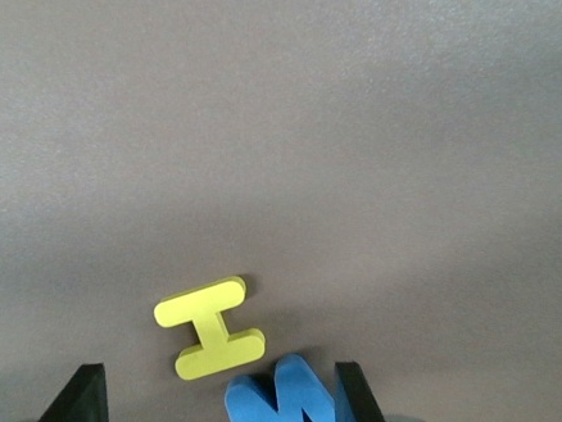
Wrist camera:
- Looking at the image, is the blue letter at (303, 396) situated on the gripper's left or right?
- Confirmed: right.
